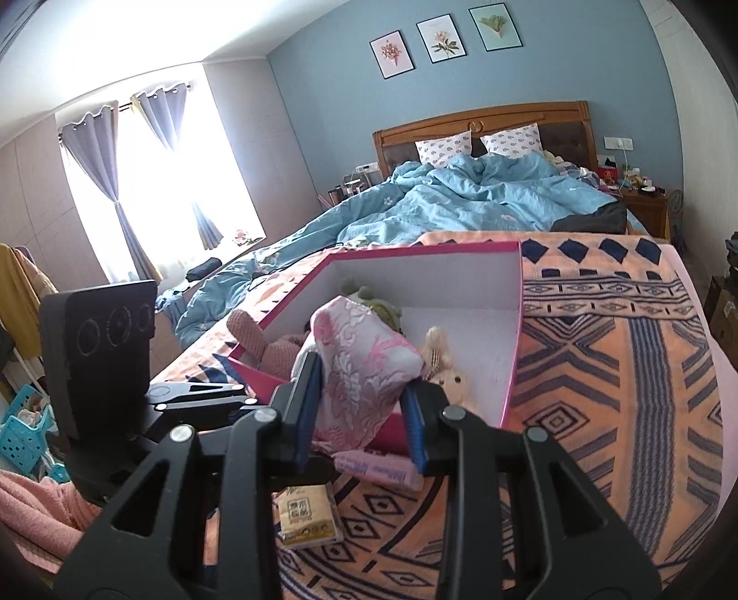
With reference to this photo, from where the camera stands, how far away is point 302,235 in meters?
1.30

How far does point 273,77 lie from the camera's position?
233.1 cm

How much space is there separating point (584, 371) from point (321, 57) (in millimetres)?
2921

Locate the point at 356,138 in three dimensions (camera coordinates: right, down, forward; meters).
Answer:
(-0.012, -1.380, 2.348)

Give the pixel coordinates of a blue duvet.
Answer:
(461,199)

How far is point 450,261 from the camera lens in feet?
1.16

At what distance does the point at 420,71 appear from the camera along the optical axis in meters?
1.68

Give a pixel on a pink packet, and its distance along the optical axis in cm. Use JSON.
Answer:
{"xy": [378, 469], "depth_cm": 19.1}

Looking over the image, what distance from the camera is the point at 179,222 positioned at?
6.968 ft

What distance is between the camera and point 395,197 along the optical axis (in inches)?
59.07

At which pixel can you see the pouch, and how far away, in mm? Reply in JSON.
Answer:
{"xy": [359, 369], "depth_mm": 101}

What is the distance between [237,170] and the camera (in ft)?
7.39

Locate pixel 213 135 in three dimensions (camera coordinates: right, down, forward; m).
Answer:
(-1.335, -1.424, 2.112)

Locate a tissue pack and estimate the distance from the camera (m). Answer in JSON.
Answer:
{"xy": [306, 517], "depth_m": 0.186}

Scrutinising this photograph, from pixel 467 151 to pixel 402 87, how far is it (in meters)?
0.80

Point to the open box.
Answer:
(511, 369)

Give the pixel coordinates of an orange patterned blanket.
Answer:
(599, 392)

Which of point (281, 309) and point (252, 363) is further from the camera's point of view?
point (281, 309)

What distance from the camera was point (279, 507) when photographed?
0.20 metres

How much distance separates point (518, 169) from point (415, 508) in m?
1.63

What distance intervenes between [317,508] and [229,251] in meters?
2.56

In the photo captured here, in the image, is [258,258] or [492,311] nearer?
[492,311]

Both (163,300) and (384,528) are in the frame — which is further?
(163,300)
